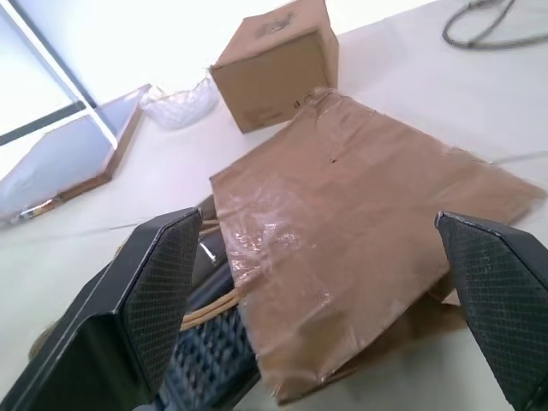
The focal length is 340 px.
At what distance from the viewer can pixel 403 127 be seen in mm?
206

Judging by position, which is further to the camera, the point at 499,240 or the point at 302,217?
the point at 302,217

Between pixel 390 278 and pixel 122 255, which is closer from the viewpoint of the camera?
pixel 122 255

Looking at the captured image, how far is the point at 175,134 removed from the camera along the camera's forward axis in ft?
1.724

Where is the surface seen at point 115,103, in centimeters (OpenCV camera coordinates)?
(-37.5, -24.7, 81.3)

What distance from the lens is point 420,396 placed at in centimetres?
13.9

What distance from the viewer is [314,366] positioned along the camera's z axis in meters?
0.137

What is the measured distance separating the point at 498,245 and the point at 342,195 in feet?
0.406

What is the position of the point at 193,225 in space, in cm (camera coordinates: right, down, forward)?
(-2.1, 0.6, 9.4)

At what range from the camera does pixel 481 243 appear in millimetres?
81

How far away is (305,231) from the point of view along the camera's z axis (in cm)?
19.0

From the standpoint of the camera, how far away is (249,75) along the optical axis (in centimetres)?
36.7

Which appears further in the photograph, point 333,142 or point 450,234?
point 333,142

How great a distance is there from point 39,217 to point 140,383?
53.0cm

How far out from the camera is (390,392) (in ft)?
0.470

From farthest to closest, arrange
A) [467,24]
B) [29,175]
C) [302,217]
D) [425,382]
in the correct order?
[29,175] → [467,24] → [302,217] → [425,382]

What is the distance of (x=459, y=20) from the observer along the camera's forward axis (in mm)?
411

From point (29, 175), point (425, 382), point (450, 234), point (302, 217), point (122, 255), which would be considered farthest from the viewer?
point (29, 175)

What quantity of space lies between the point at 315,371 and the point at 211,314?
0.260 feet

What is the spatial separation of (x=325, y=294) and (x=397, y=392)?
0.164 feet

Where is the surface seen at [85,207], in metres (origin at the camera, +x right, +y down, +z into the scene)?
(-0.251, 0.004, 0.457)

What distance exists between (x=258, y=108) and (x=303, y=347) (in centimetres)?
30.1

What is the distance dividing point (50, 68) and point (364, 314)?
98.0 cm
